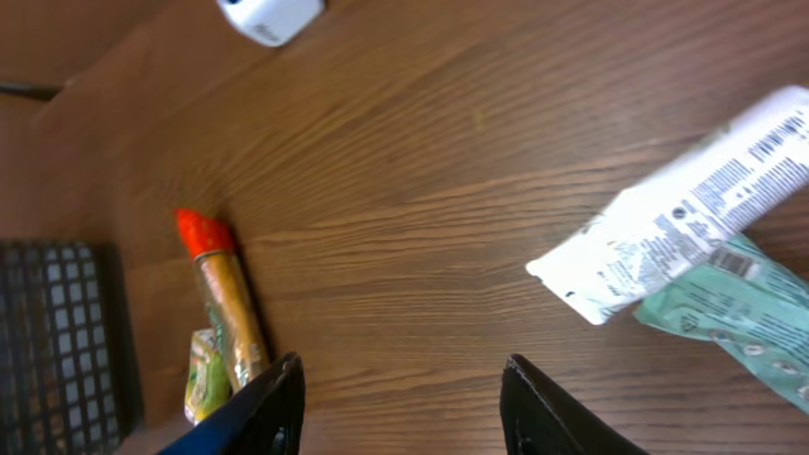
**Turning the camera which way, right or left, would fail to move the green packet at (735, 303) toward the centre of the frame?**
Left

**Which side of the green packet at (735, 303) is its near side to the gripper, left or right, as the camera sees it?**
Left

